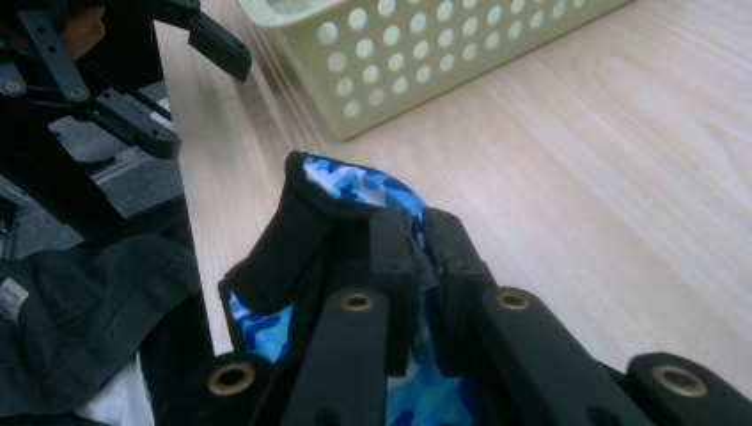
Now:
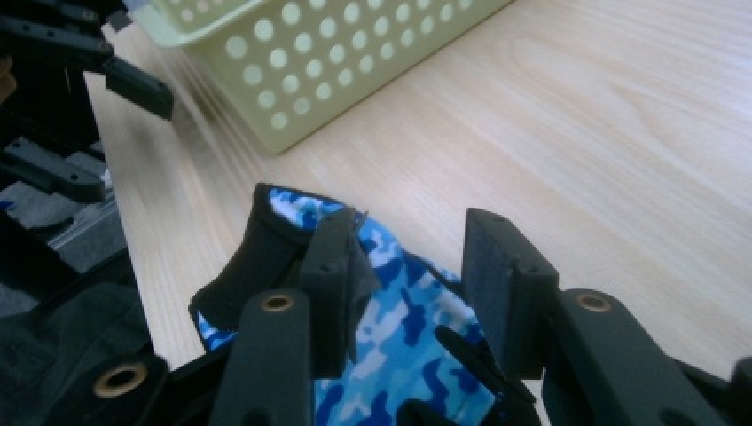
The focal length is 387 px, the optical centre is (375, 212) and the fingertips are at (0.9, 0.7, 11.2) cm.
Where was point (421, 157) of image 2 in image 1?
[490, 167]
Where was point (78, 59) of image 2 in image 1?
[166, 12]
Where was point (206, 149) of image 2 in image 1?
[271, 123]
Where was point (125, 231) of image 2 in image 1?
[182, 191]
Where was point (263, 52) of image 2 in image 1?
[351, 41]
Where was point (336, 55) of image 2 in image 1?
[419, 51]
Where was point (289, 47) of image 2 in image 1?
[378, 38]
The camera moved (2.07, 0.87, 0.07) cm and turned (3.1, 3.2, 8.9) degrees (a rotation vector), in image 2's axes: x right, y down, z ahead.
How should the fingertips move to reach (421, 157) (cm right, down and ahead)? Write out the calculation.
Same point in image 1: (490, 167)
Lens distortion: small
Corrected for the turn = (490, 167) rotated by (-3.1, -3.2, -8.9) degrees = (460, 173)
Shift in x = 460 - 421 = 39 px
Pixels from centre = 460 - 375 = 85 px
Depth = (focal length · move right - pixels from centre · move ahead) / shift = (387 · 2.07 - 85 · 0.07) / 39 = (801.09 - 5.95) / 39 = 795.14 / 39 = 20.4 cm
Right of the camera = (x - centre x) · depth / focal length = (421 - 375) · 20.4 / 387 = 2.4 cm
Down from the camera = (y - centre y) · depth / focal length = (157 - 212) · 20.4 / 387 = -2.9 cm
Offset = (right, down, depth) - fingertips = (2.4, -2.9, 20.4) - (0.9, 0.7, 11.2) = (1.5, -3.6, 9.2) cm
Would closing now pinch that exact spot? no
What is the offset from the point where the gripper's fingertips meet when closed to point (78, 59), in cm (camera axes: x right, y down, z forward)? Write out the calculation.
Same point in image 1: (166, 12)
Lens distortion: small
Corrected for the turn = (166, 12) rotated by (-3.1, -3.2, -8.9) degrees = (115, 68)
Shift in x = 115 - 78 = 37 px
Pixels from centre = 115 - 375 = -260 px
Depth = (focal length · move right - pixels from centre · move ahead) / shift = (387 · 2.07 - (-260) · 0.07) / 37 = (801.09 - (-18.2)) / 37 = 819.29 / 37 = 22.1 cm
Right of the camera ≈ -17.1 cm
Down from the camera ≈ -8.9 cm
Offset = (right, down, depth) - fingertips = (-17.1, -8.9, 22.1) - (0.9, 0.7, 11.2) = (-18.0, -9.6, 10.9) cm
Would closing now pinch that exact spot? no
